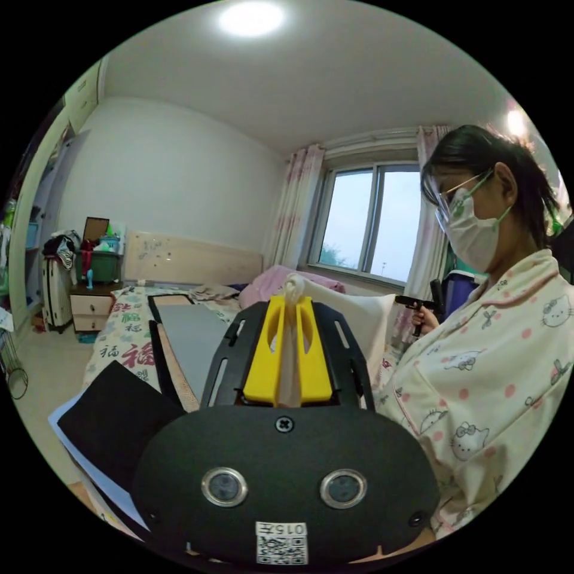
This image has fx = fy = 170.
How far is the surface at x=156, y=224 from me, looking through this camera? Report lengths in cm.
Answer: 179.9 centimetres
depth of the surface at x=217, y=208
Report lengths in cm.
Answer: 232.6 centimetres
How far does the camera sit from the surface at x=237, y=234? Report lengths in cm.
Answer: 269.0 centimetres
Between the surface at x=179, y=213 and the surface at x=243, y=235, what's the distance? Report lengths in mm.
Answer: 1139 millimetres
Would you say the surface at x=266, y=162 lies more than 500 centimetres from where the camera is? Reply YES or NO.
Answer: NO
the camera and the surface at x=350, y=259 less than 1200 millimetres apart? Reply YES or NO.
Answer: NO
